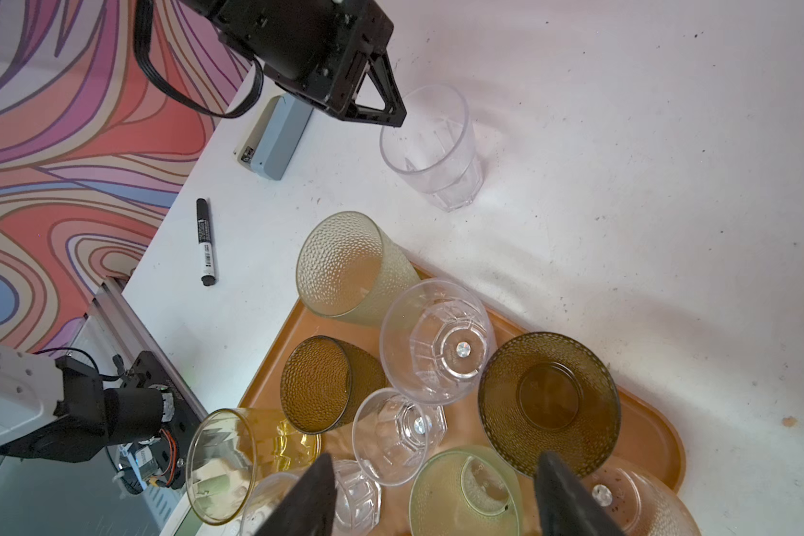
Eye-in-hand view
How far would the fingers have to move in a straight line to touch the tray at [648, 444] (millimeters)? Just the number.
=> 225
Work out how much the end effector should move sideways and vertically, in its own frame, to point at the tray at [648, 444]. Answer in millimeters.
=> right by 164 / down by 117
